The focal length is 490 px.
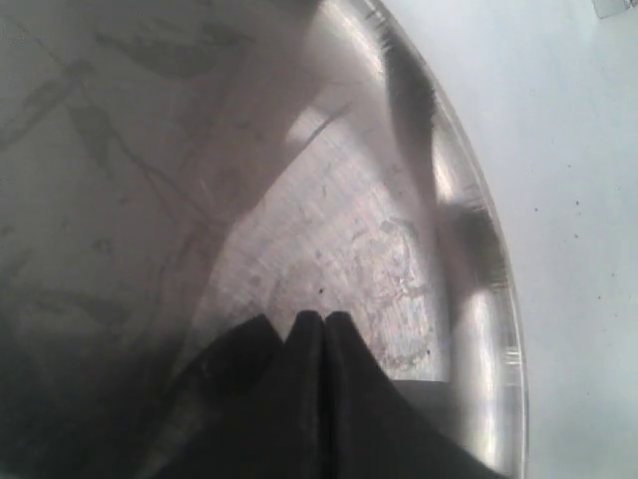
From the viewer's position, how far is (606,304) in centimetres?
25.0

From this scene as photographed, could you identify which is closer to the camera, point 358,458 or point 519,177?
point 358,458

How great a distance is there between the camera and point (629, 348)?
0.869 feet

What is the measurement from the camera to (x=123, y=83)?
9.7 centimetres

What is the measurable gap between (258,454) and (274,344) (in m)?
0.05

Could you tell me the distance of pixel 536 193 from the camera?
0.21 m

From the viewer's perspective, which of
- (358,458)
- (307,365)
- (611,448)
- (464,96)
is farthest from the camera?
(611,448)

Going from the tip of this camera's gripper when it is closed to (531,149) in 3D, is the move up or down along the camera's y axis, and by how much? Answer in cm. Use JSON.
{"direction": "up", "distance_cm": 6.1}

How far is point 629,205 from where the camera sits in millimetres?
279

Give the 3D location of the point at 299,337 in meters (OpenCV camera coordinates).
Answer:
(-0.004, 0.025, 0.100)

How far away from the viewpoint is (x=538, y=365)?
0.657 feet

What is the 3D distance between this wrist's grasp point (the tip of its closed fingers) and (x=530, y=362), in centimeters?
11.7

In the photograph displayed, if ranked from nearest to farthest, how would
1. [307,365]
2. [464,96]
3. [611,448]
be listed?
1. [307,365]
2. [464,96]
3. [611,448]

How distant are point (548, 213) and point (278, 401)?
0.18 metres

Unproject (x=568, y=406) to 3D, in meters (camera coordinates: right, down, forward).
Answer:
(0.109, 0.082, 0.215)

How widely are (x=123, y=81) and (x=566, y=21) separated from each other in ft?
0.75

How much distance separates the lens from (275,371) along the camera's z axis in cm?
8.8

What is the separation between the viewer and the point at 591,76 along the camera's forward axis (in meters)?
0.26

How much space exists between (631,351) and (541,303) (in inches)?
4.02

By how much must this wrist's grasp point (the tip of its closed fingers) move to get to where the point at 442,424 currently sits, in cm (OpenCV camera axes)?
(3.6, 3.1, 3.0)

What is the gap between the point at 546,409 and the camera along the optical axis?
202mm

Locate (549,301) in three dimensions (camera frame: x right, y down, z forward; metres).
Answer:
(0.099, 0.036, 0.211)

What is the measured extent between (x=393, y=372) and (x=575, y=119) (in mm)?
173

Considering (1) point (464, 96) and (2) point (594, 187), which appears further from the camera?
(2) point (594, 187)

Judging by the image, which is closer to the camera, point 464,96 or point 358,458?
point 358,458

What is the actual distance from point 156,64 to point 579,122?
0.22 metres

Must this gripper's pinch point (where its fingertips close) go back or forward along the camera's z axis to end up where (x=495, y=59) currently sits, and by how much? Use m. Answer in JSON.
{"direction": "forward", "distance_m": 0.077}
